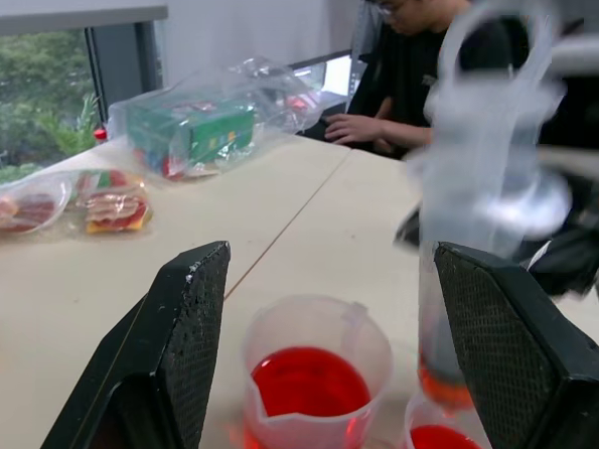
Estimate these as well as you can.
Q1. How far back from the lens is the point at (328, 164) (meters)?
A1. 0.703

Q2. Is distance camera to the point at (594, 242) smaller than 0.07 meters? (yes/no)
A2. no

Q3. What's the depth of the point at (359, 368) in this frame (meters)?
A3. 0.273

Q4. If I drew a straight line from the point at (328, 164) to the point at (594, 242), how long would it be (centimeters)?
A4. 58.0

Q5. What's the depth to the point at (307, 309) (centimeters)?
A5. 27.6

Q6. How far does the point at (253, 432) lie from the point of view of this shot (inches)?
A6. 9.4

